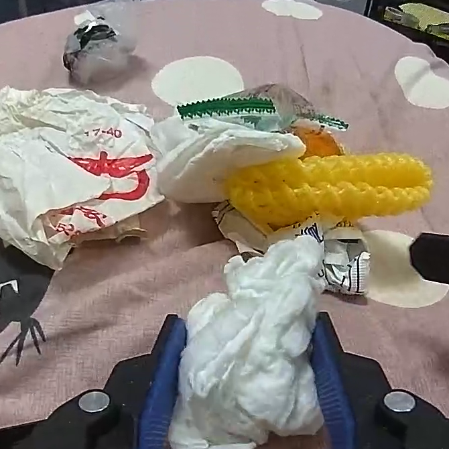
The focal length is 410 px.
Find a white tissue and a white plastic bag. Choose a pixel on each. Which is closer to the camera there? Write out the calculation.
White tissue: pixel (246, 380), depth ~ 10.2 cm
White plastic bag: pixel (48, 166), depth ~ 17.5 cm
Depths: 10.2 < 17.5
Closer: white tissue
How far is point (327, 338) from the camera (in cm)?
10.6
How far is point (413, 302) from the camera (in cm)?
19.5
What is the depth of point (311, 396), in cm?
10.6
